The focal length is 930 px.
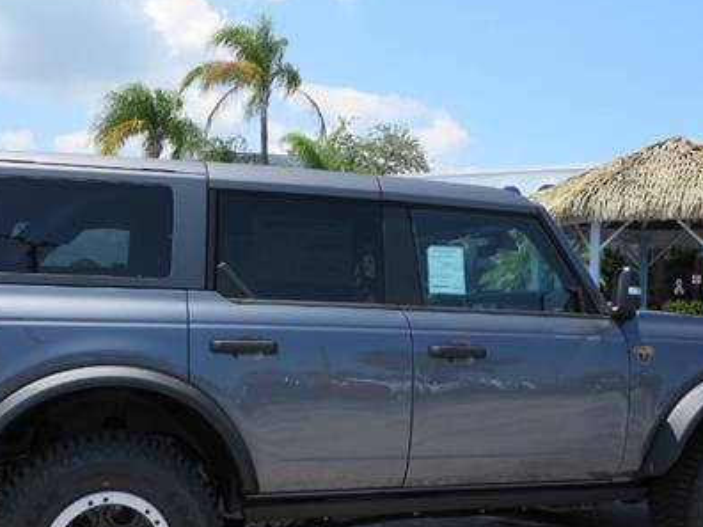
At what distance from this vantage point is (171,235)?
12.6ft

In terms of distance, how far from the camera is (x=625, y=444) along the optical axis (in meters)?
4.39

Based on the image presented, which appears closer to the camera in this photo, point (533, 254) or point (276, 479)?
point (276, 479)

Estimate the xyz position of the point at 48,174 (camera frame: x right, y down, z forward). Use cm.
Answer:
(-123, -36, 376)

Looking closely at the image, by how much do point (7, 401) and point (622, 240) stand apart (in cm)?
1749

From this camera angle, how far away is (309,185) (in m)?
4.13

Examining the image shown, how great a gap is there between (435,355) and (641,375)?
3.61ft

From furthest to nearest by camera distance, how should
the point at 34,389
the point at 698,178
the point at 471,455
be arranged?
the point at 698,178, the point at 471,455, the point at 34,389

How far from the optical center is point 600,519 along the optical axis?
242 inches

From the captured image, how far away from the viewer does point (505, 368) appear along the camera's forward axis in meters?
4.14

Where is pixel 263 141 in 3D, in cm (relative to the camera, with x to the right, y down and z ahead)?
(-193, -268, 2048)

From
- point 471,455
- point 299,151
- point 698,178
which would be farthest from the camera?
point 299,151

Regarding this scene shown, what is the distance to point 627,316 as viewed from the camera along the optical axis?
14.6 ft

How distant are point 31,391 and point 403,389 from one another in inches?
59.9

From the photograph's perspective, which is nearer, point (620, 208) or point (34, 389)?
point (34, 389)

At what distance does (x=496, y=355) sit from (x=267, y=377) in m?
1.07

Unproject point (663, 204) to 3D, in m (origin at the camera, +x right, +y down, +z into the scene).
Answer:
(3.96, -0.74, 11.96)

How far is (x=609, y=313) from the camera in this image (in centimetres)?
446

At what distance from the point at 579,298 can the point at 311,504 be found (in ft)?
5.39

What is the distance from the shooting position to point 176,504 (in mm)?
3564

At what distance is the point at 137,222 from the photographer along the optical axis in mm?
3831

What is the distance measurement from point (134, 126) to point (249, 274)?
18.7 meters
